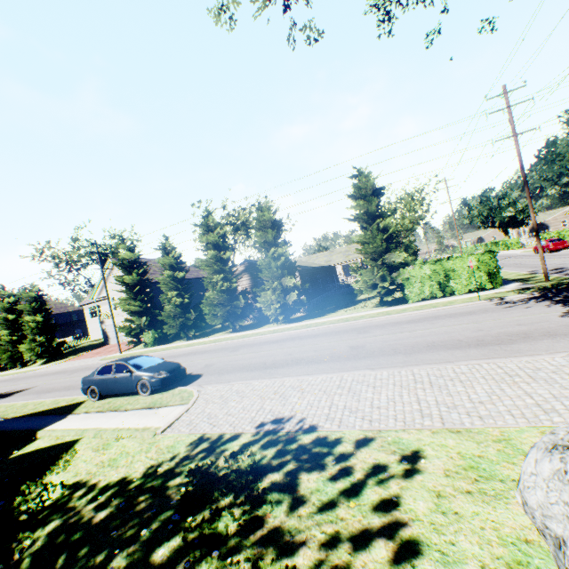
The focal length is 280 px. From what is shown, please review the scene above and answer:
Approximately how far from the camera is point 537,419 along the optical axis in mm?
5188

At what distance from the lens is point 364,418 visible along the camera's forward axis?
6.52 meters

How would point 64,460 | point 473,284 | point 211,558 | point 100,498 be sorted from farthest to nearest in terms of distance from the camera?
point 473,284, point 64,460, point 100,498, point 211,558

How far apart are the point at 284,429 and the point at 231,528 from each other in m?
2.68

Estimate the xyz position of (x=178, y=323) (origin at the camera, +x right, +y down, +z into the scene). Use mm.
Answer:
(-10182, 3706, 27266)

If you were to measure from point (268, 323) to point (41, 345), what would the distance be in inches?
1242

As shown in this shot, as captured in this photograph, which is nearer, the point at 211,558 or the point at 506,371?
the point at 211,558

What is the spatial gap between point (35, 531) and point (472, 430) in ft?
27.5

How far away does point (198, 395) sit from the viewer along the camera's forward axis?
1060cm

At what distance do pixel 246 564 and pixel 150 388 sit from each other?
964 centimetres

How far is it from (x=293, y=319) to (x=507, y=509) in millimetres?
22870

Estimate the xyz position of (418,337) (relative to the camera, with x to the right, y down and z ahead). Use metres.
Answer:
(5.59, 2.21, 11.88)

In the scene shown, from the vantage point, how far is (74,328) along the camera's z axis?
70.6m

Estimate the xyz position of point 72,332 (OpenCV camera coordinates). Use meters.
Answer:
(-52.17, 11.70, 70.00)

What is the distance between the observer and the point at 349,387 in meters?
8.26

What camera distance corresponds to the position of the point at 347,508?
4199 mm

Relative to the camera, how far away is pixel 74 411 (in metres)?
12.1

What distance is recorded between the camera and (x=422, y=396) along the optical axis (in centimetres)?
686

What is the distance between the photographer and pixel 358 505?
13.8 ft

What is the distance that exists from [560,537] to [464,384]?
14.5ft

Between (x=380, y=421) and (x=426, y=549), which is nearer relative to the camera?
(x=426, y=549)

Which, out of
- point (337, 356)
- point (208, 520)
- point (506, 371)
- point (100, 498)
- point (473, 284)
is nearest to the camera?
point (208, 520)

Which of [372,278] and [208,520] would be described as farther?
[372,278]
